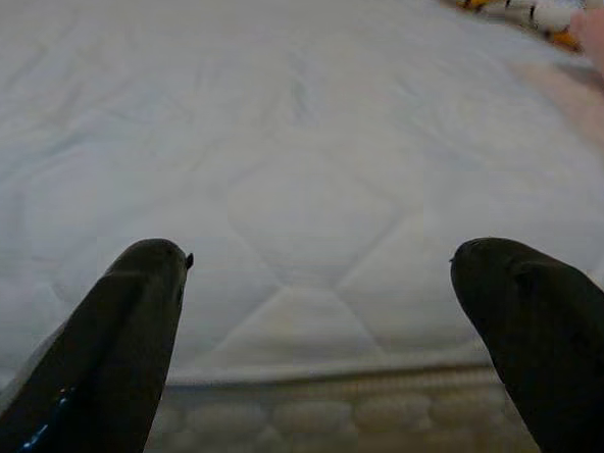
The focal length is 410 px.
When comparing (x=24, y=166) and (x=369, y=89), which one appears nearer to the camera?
(x=24, y=166)

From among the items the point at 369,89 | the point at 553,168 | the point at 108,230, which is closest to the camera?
the point at 108,230

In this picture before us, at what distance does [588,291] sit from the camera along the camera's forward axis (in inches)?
2.82

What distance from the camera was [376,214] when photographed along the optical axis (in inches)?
12.29

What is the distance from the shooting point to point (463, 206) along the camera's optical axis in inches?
12.91

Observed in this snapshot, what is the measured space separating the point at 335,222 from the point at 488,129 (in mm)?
208

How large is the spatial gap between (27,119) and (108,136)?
7.3 cm

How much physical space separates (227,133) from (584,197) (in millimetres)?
306

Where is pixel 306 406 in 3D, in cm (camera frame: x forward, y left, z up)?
(31.0, -0.3, -13.4)

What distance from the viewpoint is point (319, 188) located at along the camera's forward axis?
1.049 ft

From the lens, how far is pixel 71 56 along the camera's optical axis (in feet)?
1.41

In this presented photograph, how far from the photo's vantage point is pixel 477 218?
0.32 m

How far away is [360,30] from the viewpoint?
1.873 ft

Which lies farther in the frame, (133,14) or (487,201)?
(133,14)

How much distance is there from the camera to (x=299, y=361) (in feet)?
0.93

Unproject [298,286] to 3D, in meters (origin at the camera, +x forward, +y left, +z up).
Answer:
(0.281, 0.003, -0.040)

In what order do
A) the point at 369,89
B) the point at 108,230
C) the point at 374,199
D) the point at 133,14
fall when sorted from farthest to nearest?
1. the point at 133,14
2. the point at 369,89
3. the point at 374,199
4. the point at 108,230

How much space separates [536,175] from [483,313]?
0.32m

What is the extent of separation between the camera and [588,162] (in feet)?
1.25

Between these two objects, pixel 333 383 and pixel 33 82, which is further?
pixel 33 82

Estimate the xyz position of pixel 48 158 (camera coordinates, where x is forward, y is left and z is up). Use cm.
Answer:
(30.8, 19.3, 5.1)

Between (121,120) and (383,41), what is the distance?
14.24 inches

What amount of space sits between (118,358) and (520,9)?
78.8 cm
